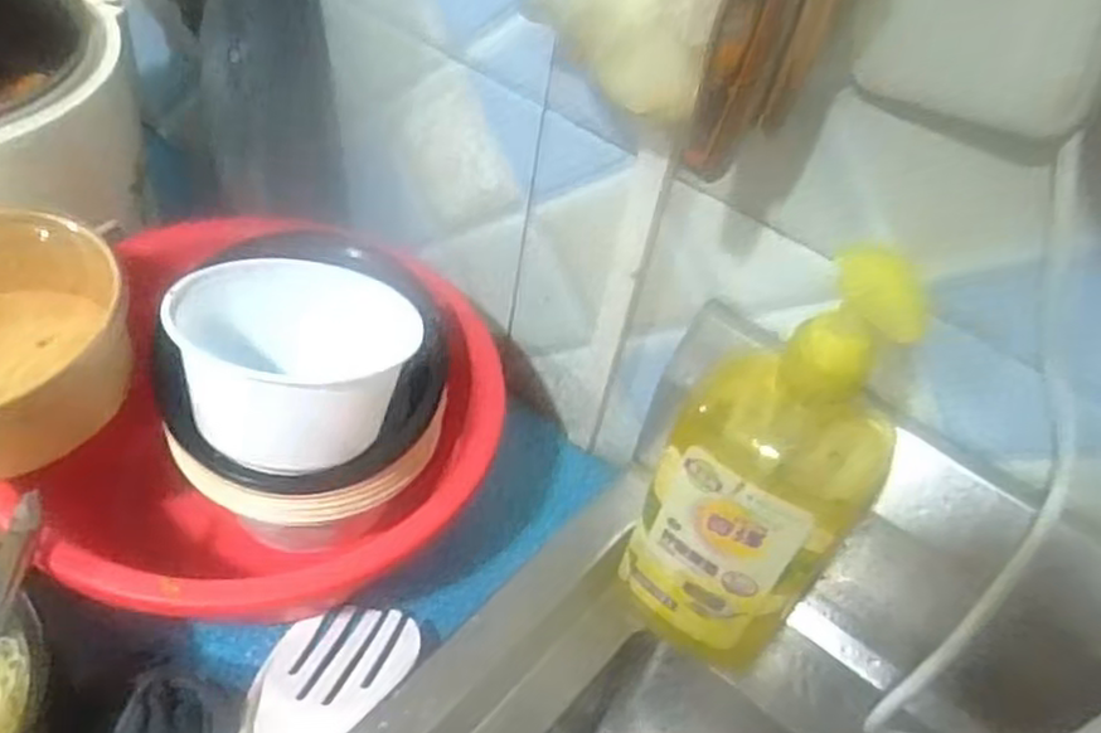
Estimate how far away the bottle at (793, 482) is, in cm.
45.3
